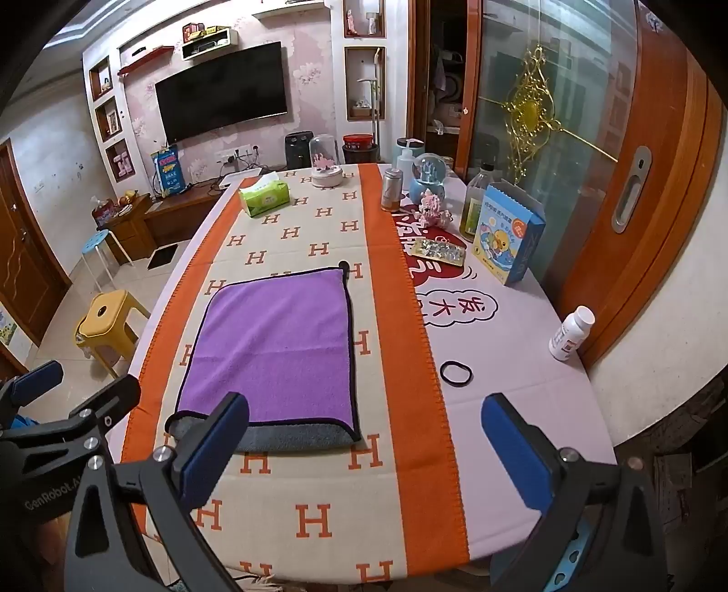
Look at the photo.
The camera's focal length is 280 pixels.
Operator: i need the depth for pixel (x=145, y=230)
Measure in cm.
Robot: 180.0
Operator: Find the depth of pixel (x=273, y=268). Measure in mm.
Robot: 570
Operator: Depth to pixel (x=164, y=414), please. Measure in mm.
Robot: 349
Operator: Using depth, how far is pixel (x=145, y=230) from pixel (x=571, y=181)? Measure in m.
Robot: 2.777
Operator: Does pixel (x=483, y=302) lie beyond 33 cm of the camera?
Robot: yes
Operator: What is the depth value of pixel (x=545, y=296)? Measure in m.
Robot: 0.514
